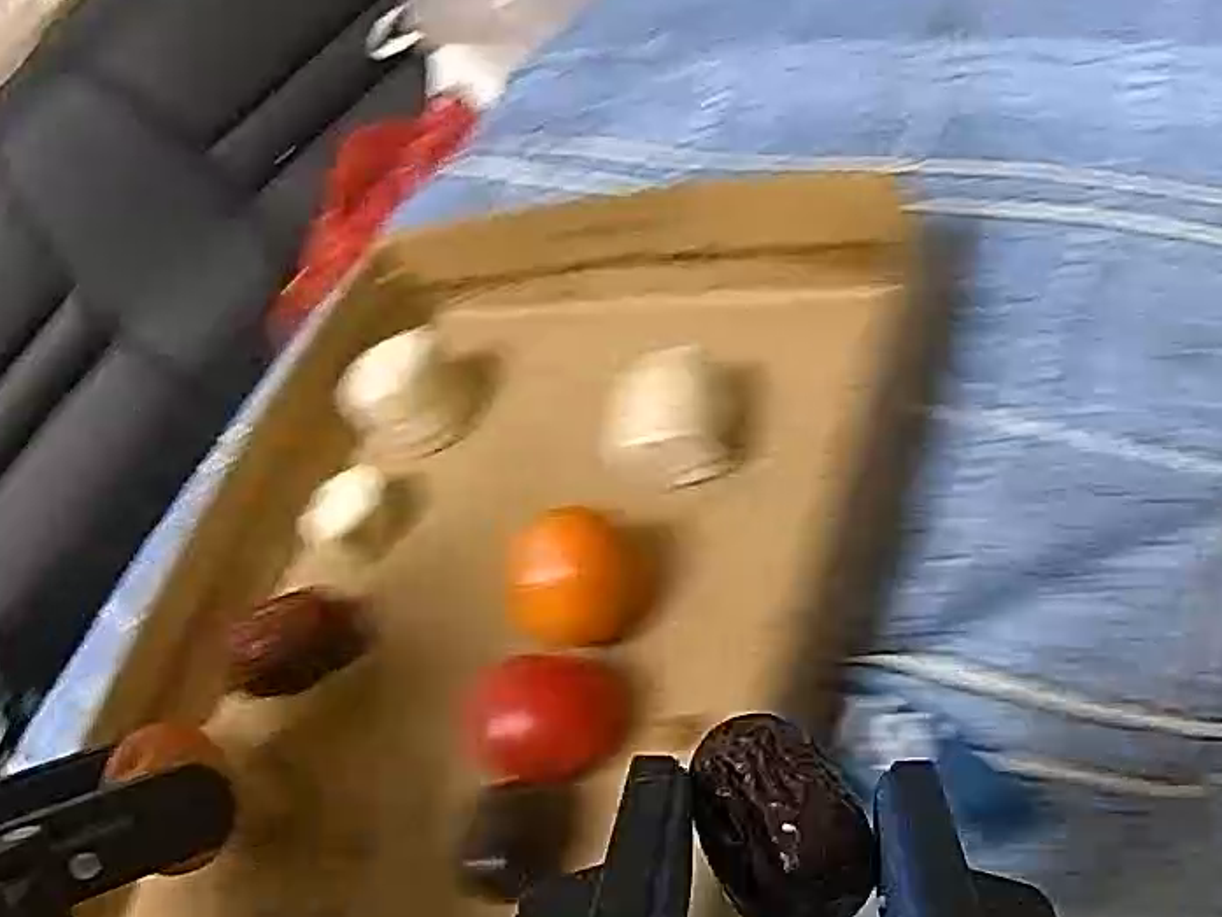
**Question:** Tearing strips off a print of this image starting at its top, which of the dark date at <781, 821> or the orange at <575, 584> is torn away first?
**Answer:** the orange

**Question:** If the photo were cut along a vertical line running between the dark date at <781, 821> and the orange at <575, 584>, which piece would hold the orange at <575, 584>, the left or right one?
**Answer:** left

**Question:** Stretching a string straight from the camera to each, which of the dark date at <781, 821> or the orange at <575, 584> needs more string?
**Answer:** the orange

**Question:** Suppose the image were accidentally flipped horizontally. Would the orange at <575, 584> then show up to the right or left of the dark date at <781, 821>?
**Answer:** right

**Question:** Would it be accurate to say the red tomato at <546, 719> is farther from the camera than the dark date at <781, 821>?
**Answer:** yes

